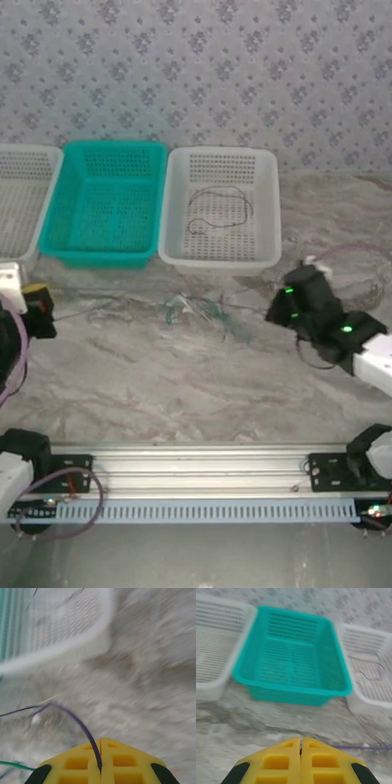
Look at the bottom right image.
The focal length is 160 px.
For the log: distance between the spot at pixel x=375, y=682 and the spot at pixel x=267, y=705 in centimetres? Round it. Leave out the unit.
38
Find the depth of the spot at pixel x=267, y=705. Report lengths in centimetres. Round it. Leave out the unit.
41
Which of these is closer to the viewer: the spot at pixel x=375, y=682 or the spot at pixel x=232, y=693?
spot at pixel x=232, y=693
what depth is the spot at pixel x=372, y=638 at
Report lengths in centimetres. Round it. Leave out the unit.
59
